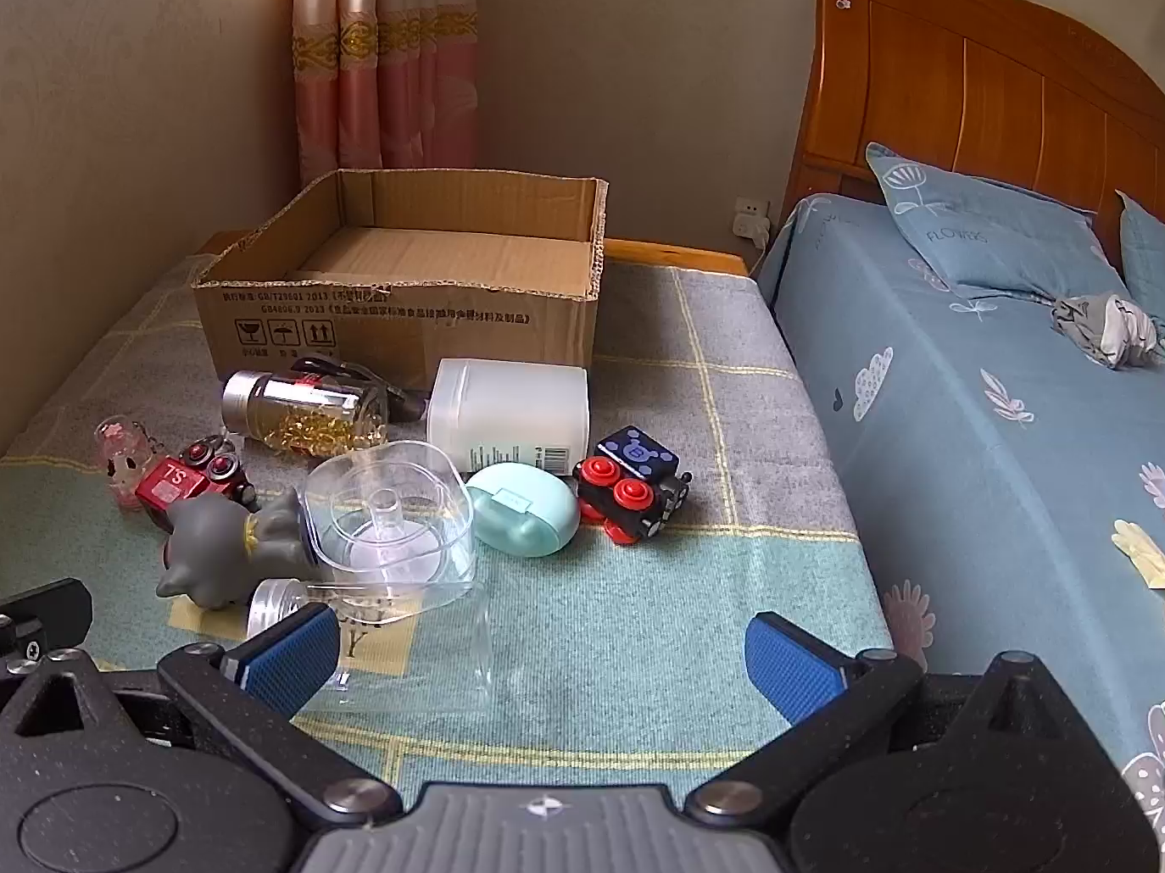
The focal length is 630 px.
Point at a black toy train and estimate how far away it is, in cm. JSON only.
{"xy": [633, 487], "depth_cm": 30.4}
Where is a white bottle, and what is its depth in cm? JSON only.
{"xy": [492, 411], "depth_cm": 32.5}
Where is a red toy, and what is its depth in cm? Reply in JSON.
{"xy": [209, 464], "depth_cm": 30.2}
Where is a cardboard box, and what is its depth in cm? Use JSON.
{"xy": [469, 243], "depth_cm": 53.8}
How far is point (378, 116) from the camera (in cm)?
72.5
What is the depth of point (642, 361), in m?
0.438
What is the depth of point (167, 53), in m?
0.446
